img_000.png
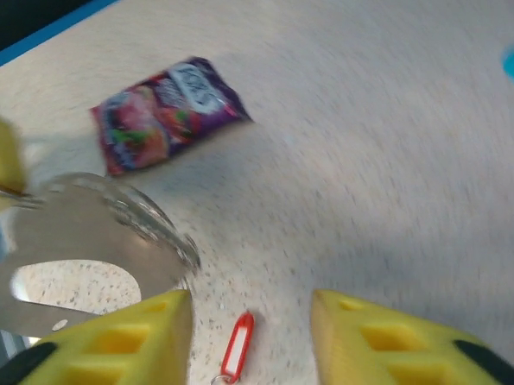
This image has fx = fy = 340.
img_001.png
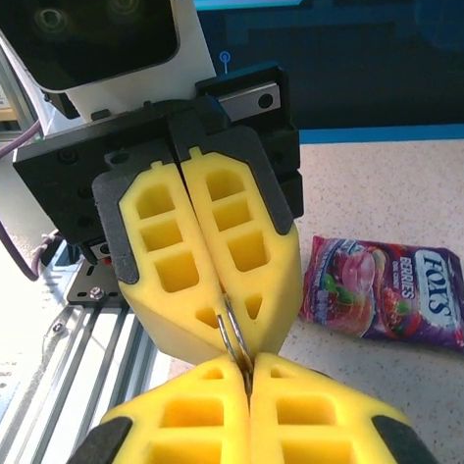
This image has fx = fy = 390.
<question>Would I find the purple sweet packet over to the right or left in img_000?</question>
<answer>left</answer>
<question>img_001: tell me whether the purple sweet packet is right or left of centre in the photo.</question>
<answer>right</answer>
